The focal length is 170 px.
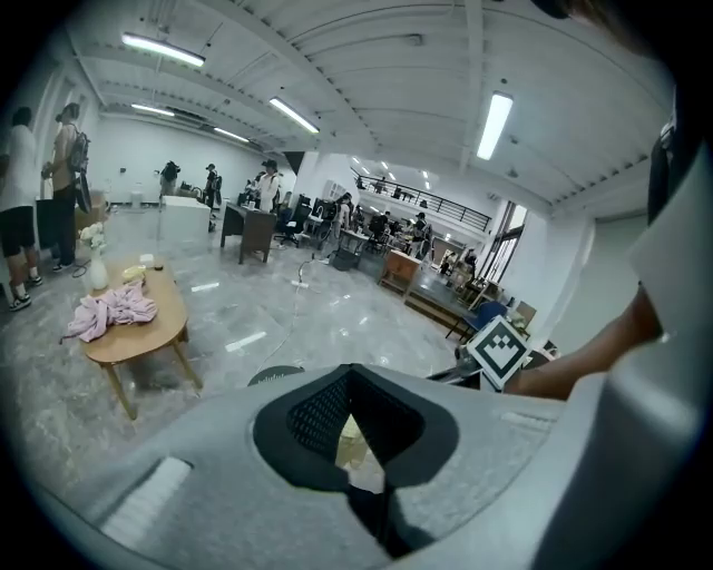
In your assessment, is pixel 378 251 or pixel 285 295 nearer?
pixel 285 295

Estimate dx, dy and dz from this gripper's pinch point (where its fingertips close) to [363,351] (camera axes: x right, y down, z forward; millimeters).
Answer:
(93, 585, 1379)

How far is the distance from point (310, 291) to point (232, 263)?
3.911ft

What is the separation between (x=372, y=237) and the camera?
4702 mm

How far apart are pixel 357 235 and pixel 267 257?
187.3 cm

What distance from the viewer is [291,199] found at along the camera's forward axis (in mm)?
4575

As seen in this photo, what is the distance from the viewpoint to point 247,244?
208.4 centimetres

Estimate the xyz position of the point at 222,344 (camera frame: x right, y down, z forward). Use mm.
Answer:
(-921, 440, 974)

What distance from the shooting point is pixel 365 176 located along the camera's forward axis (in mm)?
4798

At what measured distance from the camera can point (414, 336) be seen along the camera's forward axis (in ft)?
6.65

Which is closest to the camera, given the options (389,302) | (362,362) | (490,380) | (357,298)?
(490,380)

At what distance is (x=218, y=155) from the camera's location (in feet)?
11.16

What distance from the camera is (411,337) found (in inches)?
77.61

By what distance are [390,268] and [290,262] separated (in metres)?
1.91

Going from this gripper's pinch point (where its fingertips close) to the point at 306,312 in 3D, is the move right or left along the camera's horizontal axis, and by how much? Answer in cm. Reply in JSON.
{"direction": "left", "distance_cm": 49.6}

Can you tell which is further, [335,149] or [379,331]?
[335,149]

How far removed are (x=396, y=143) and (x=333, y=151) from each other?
5.644 feet

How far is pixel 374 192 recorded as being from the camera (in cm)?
503.1

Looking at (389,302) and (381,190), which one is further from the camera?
(381,190)

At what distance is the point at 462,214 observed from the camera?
15.579ft

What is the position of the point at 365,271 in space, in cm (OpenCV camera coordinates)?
(30.6, -26.7, 390.1)

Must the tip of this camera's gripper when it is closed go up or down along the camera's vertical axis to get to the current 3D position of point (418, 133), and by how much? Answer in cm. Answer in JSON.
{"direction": "up", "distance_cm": 260.9}

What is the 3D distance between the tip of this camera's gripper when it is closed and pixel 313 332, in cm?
148.6

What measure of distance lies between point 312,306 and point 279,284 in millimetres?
571

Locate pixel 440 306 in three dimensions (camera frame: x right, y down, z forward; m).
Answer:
(1.620, 0.450, 2.885)

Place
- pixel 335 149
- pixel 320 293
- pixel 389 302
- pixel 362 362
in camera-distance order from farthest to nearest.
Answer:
pixel 335 149, pixel 389 302, pixel 320 293, pixel 362 362

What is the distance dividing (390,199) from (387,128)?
254.9 centimetres
